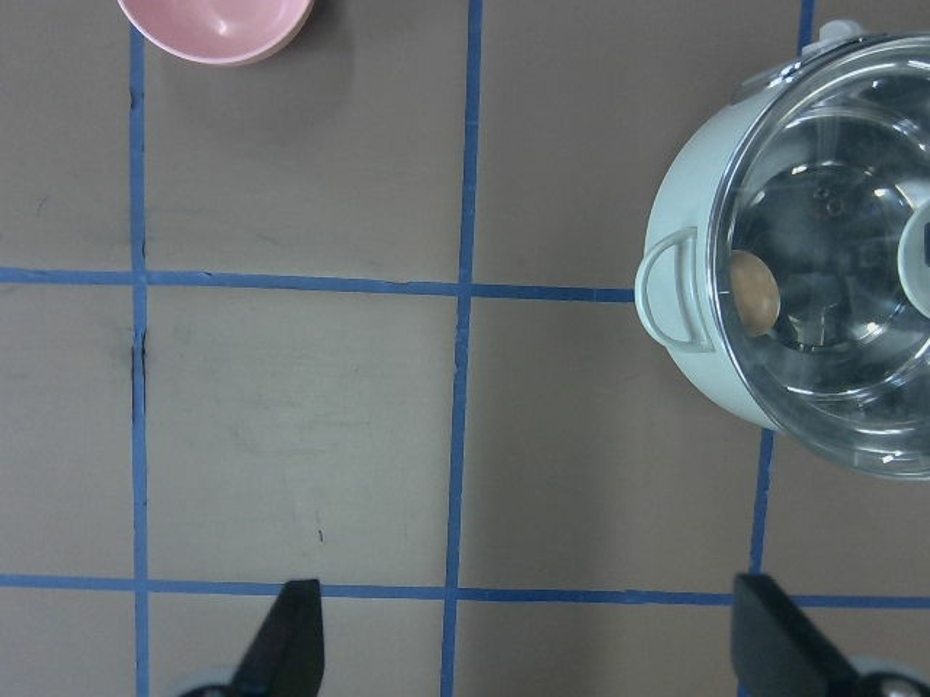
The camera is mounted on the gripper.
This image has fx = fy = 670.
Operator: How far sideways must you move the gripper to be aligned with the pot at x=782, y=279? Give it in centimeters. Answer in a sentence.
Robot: The horizontal offset in the image from the tool tip to the pot is 20.8 centimeters right.
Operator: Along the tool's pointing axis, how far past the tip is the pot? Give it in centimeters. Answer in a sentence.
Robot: The fingertips would draw even with the pot after a forward move of 32.2 centimeters.
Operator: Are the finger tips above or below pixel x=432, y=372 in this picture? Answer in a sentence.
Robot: The finger tips appear below pixel x=432, y=372 in the picture.
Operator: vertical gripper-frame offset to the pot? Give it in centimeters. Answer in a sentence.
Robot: The up/down offset of the pot from the tool axis, in the gripper's own frame, is 7.4 centimeters up.
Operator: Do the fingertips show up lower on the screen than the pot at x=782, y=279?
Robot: Yes.
